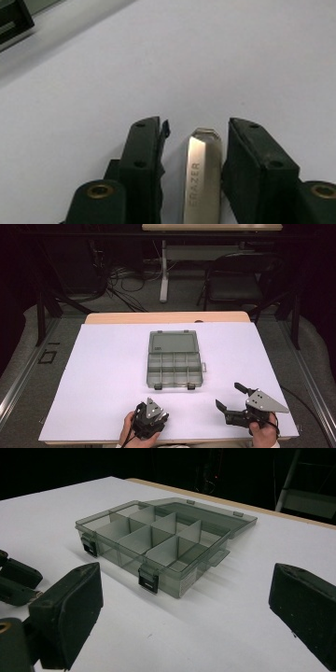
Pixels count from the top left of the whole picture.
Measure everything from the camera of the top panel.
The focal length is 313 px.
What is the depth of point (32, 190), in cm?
10.8
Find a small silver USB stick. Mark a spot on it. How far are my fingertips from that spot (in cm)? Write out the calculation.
Where the fingertips would meet: at (201, 150), depth ≈ 11.2 cm
Small silver USB stick: at (201, 184), depth ≈ 10.7 cm
Ahead = object depth − fingertip depth = 10.7 − 11.2 = -0.5 cm
Right of the fingertips ≈ 0.0 cm
Down from the fingertips ≈ 1.2 cm
Total distance = √(ahead² + right² + down²) = √((-0.5)² + 0.0² + 1.2²) = 1.3 cm
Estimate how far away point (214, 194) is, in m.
0.106
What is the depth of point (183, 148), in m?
0.117
